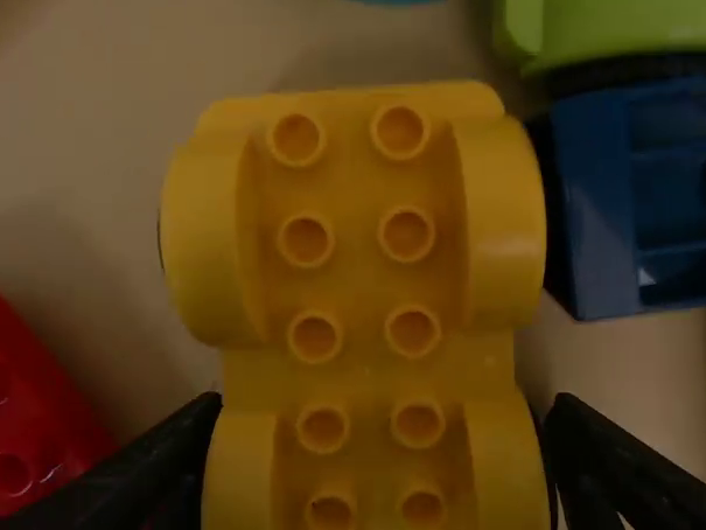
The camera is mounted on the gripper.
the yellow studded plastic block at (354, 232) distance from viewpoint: 0.071 meters
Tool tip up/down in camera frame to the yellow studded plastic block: up
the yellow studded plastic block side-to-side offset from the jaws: 0.005 meters left
